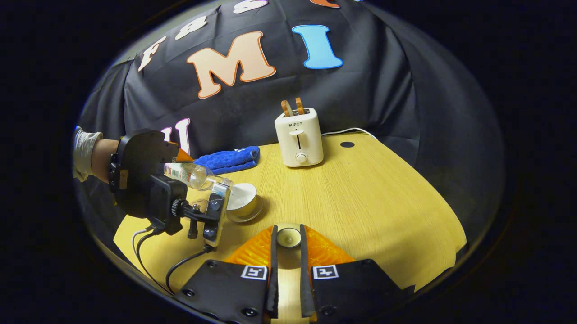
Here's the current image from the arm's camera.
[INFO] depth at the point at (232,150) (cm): 67.6
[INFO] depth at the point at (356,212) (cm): 23.5
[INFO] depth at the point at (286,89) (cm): 53.3
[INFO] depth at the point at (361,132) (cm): 59.8
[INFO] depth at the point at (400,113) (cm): 48.3
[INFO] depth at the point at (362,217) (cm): 22.0
